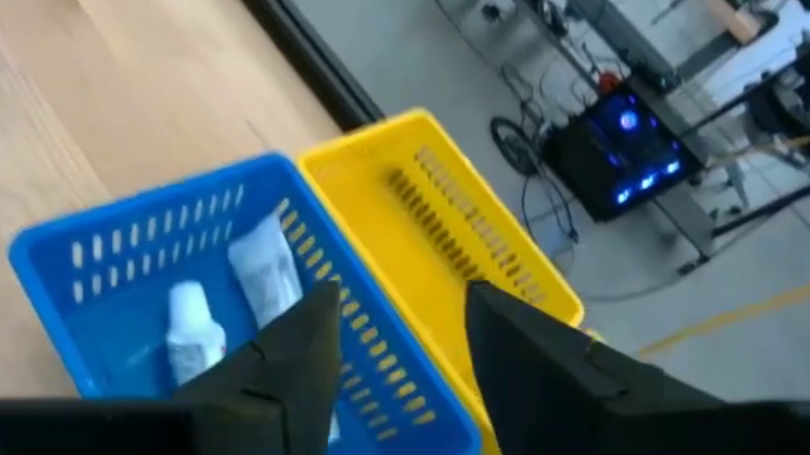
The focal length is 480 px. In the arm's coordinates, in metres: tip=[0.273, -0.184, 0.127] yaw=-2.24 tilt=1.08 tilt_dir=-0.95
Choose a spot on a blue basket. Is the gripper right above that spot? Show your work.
Blue basket: pixel (99, 250)
Going straight down, the gripper lands at: (235, 429)
Gap right in the image ≈ -0.070 m
Gap up in the image ≈ 0.044 m
Image right, in the arm's axes = (cos(yaw), sin(yaw)) = (cos(-2.24), sin(-2.24)) = (-0.620, -0.784)
Image up, in the arm's axes = (-sin(yaw), cos(yaw)) = (0.784, -0.620)
Move = gap right · image right + gap up · image up = -0.070 · (-0.620, -0.784) + 0.044 · (0.784, -0.620) = (0.078, 0.028) m
New position = tip + move = (0.273, -0.184) + (0.078, 0.028) = (0.351, -0.156) m
Distance to move = √(0.078² + 0.028²) = 0.083 m
Lined up (within 0.02 m)? 0.083 ≥ 0.02, so no
